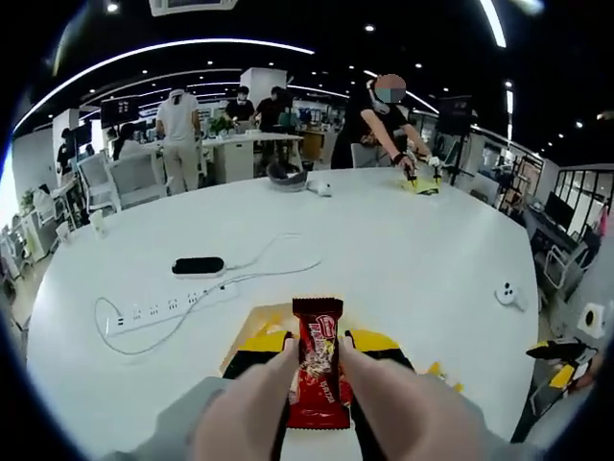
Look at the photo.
[request] Report the depth difference of the spot at (194,135) with respect to the spot at (186,291). Give it in inches. Roughly is fine. Answer in JSON.
[reply] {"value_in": 52}
[request] For this image, determine the depth of the red foil-wrapped chocolate bar near (319,375). Give it in inches. Roughly is fine. Answer in JSON.
[reply] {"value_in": 4}
[request] How far is the spot at (183,141) from me, looking through this camera, in inches? Roughly is fine. Answer in JSON.
[reply] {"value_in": 61}
[request] Based on this photo, what's the distance between the spot at (183,141) and the red foil-wrapped chocolate bar near (319,375), in inches? Roughly is fine. Answer in JSON.
[reply] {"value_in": 86}
[request] Which is farther away in this picture, the spot at (473,311) or the spot at (364,230)? Answer in JSON.
[reply] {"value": "spot at (364,230)"}
